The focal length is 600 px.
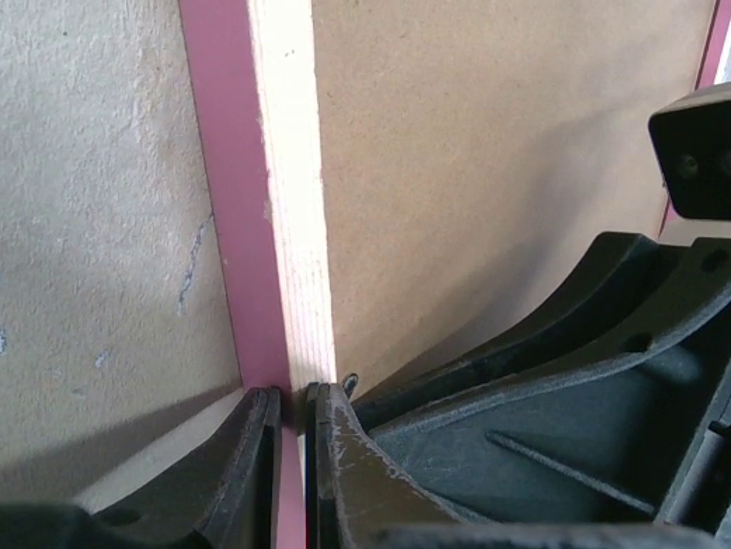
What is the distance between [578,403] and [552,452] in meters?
0.015

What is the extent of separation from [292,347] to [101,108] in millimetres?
64

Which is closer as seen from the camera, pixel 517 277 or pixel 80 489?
pixel 80 489

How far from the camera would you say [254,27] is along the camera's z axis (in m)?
0.107

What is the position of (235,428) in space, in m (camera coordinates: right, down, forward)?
(-0.024, 0.028, 0.108)

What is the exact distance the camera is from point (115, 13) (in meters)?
0.103

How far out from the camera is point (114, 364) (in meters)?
0.123

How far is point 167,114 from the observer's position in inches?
4.56

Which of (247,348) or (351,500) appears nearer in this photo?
(351,500)

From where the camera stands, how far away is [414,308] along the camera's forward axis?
0.663ft

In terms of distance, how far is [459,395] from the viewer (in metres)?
0.168

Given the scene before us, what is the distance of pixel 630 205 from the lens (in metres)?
0.350

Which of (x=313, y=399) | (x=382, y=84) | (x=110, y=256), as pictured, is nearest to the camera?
(x=110, y=256)

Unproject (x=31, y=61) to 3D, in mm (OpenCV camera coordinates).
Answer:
(-54, -34, 94)

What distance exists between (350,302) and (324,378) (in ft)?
0.105

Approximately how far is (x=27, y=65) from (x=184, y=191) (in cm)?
3.8

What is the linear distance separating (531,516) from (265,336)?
0.091 metres

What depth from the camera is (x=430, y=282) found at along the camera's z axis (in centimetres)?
20.6

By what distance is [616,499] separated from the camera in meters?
0.164

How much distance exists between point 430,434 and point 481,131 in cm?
10.2

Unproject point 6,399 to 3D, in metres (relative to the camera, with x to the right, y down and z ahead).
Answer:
(-0.067, 0.023, 0.107)

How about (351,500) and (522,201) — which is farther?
(522,201)

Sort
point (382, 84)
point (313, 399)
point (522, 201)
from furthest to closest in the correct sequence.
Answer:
1. point (522, 201)
2. point (382, 84)
3. point (313, 399)
